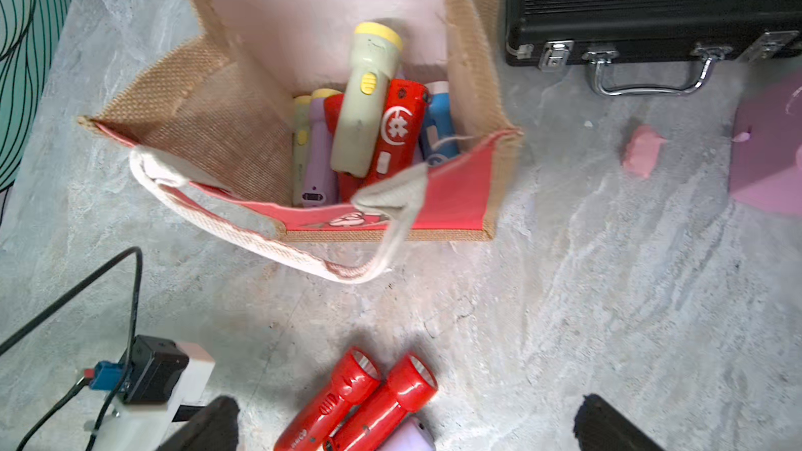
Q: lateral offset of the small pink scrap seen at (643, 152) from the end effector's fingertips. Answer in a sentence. Measured sideways from the fingers, the position of the small pink scrap seen at (643, 152) is 244 millimetres right.
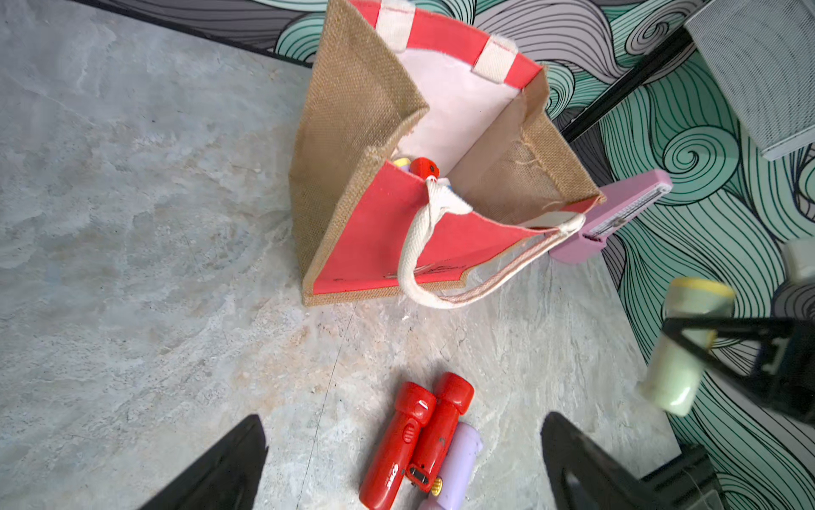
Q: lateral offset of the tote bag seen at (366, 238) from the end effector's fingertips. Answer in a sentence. Measured sideways from the fingers, the position of the tote bag seen at (366, 238) is 31 millimetres left.
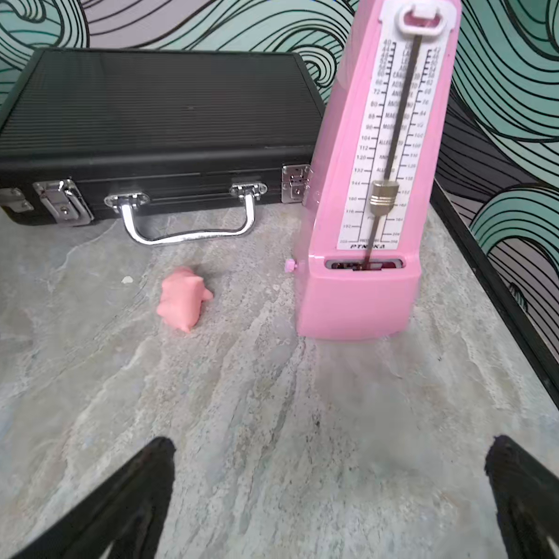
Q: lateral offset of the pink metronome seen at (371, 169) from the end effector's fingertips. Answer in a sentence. Measured sideways from the fingers, the position of the pink metronome seen at (371, 169) is 27 millimetres right.
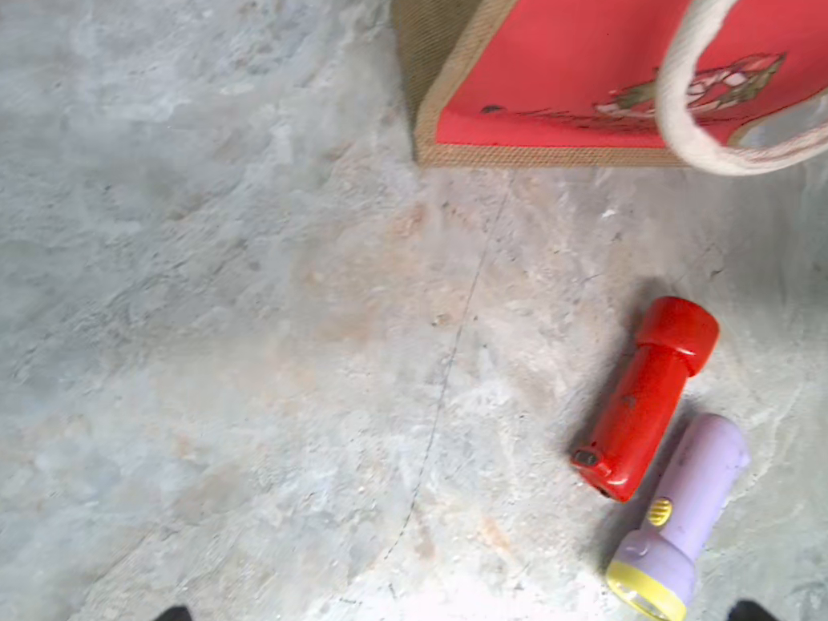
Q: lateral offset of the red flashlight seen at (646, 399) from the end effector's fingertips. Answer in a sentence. Measured sideways from the fingers, the position of the red flashlight seen at (646, 399) is 111 millimetres right.
